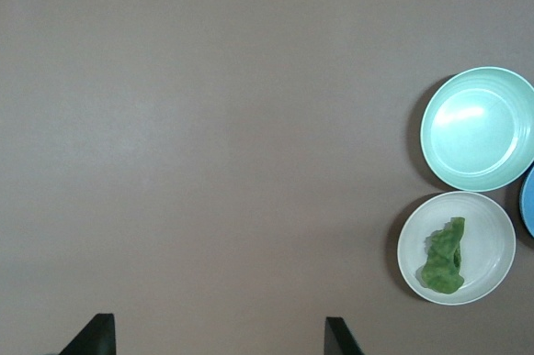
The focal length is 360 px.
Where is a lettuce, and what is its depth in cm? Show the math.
Location: (445, 257)
Edge pixels: (441, 293), (442, 227)
Apparent span = sqrt((442 - 441)^2 + (293 - 227)^2) = 66 px
Real span: about 11.2 cm
Distance from the camera = focal length * real span / apparent span = 360 * 11.2 / 66 = 61.1 cm
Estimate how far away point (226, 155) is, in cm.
60.0
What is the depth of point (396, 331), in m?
0.639
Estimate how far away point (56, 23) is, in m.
0.573
